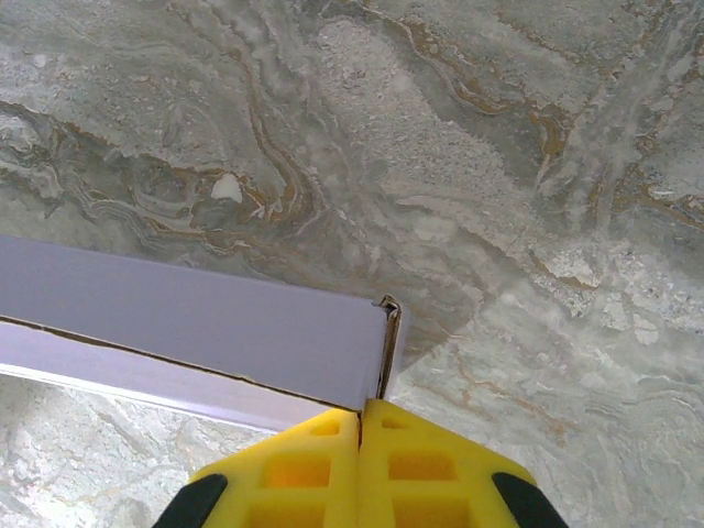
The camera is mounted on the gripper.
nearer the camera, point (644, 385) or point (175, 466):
point (644, 385)
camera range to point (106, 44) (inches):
11.8
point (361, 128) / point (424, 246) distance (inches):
3.3
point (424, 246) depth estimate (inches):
9.9
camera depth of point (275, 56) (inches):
11.0
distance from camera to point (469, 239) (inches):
9.8
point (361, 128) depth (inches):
10.4
